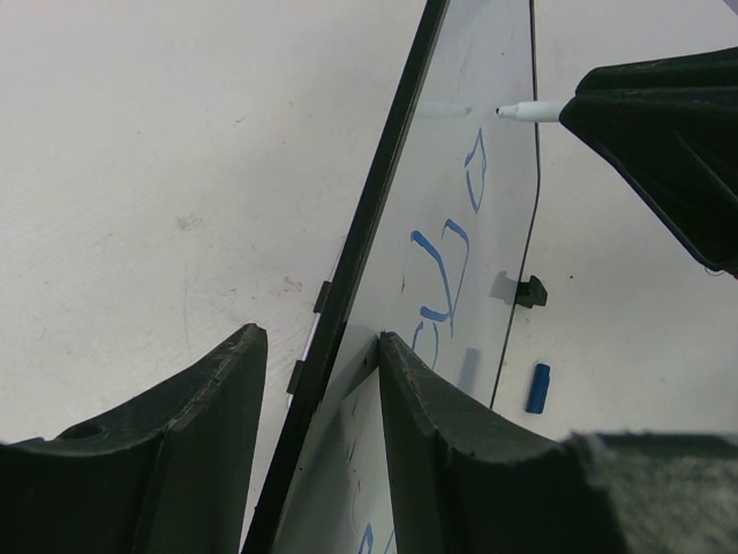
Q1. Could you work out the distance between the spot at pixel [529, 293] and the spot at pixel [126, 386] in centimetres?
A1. 32.4 centimetres

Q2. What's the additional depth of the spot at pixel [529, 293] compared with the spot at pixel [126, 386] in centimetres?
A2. 6.3 centimetres

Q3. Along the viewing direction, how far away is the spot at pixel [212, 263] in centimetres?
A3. 39.2 centimetres

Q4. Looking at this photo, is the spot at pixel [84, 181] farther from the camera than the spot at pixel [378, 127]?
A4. no

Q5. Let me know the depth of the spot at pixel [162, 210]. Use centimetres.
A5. 39.5 centimetres

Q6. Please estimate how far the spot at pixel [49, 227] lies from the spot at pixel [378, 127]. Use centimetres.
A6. 28.8 centimetres

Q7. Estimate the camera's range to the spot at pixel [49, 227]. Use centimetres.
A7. 37.3 centimetres

